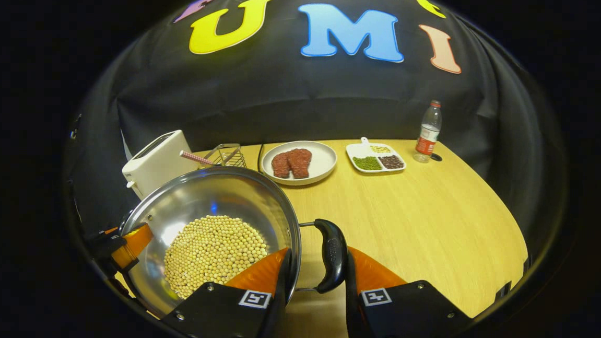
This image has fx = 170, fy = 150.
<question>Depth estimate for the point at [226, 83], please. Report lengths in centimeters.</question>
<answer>46.0 centimeters, roughly.</answer>
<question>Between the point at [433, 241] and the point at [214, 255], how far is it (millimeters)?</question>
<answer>Around 364 millimeters.</answer>
